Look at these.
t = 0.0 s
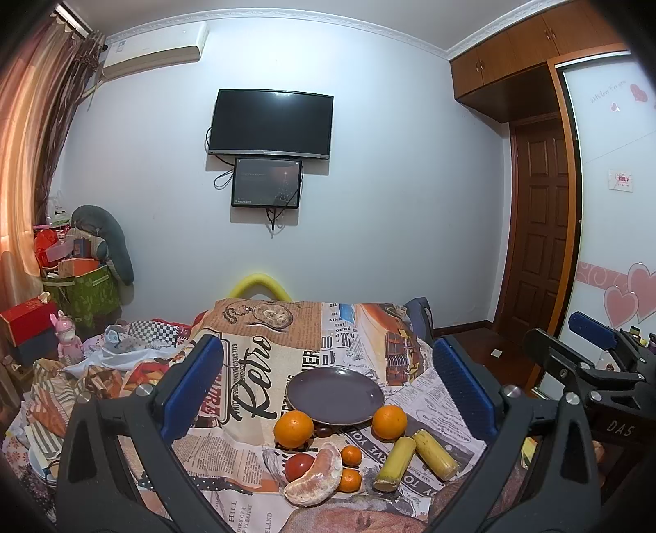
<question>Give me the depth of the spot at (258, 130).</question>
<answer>Around 1273 millimetres</answer>
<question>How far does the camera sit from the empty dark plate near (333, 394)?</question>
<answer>Around 465 millimetres</answer>
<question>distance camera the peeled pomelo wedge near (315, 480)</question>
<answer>Around 231 millimetres</answer>
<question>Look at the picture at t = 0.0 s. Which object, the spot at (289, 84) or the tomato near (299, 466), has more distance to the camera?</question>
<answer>The spot at (289, 84)</answer>
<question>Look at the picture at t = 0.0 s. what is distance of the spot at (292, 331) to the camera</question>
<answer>Around 710 millimetres</answer>
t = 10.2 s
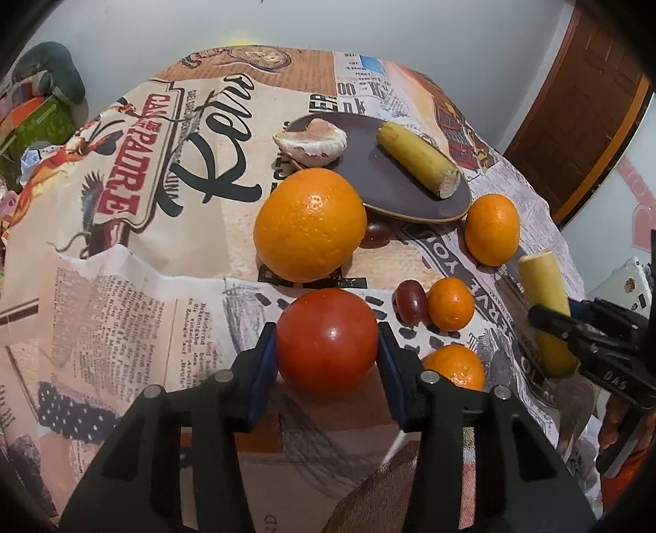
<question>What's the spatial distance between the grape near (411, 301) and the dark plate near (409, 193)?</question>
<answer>Around 115 millimetres</answer>
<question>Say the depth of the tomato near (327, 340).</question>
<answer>Around 92 millimetres</answer>
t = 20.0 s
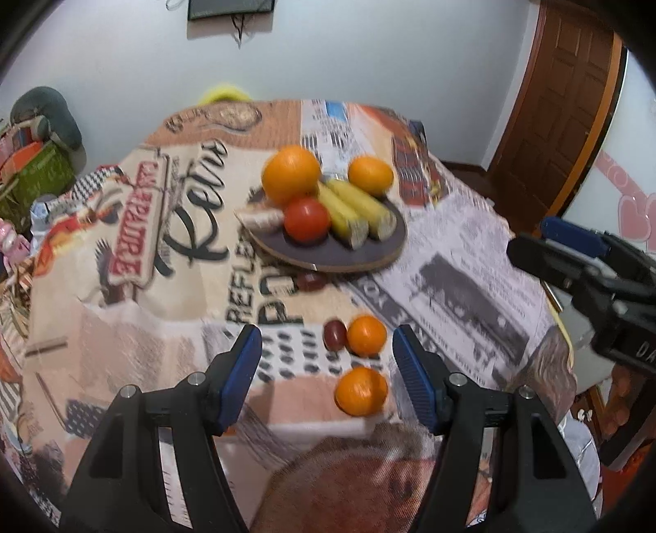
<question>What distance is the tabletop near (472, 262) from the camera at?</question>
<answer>Around 297 millimetres</answer>
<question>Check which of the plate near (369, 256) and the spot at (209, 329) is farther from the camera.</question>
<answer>The plate near (369, 256)</answer>
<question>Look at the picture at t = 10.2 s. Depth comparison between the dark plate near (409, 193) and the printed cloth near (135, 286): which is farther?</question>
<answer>The dark plate</answer>
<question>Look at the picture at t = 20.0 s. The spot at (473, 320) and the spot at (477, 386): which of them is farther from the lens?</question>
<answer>The spot at (473, 320)</answer>
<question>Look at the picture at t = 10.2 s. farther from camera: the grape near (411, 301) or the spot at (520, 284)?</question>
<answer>The spot at (520, 284)</answer>
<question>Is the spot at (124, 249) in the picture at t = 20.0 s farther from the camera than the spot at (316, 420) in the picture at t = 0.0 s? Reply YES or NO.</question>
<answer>NO</answer>
